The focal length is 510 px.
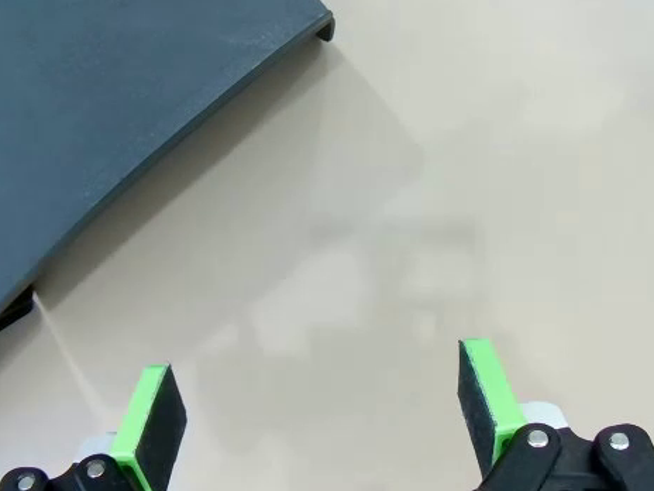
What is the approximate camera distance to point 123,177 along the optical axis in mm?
202

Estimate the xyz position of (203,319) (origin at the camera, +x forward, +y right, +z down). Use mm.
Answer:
(259, -64, 39)

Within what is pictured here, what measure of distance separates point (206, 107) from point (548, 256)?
17.4 cm

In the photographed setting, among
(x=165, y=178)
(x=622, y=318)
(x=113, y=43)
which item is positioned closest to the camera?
(x=113, y=43)

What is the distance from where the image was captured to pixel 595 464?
0.09 metres

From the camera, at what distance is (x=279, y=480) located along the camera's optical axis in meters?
0.25

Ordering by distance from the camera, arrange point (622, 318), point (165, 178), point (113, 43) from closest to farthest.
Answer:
1. point (113, 43)
2. point (622, 318)
3. point (165, 178)

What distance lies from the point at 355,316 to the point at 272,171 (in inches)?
3.32

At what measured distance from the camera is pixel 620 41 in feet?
0.77

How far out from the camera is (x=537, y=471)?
85 millimetres

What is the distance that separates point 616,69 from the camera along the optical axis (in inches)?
9.26

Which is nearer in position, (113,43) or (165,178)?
(113,43)

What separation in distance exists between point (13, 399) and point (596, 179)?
364mm

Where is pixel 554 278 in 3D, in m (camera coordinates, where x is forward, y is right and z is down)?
(0.236, 0.113, 0.017)

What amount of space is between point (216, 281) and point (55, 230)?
3.42 inches

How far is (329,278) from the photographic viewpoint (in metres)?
0.25

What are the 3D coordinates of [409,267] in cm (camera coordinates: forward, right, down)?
(24.7, 4.0, 1.1)

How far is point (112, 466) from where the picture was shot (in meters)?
0.09

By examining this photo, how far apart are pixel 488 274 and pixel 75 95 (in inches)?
8.20

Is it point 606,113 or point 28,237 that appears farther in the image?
point 606,113

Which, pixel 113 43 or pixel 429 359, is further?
pixel 429 359

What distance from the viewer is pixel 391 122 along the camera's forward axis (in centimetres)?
25.1

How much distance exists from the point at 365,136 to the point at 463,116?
0.166ft
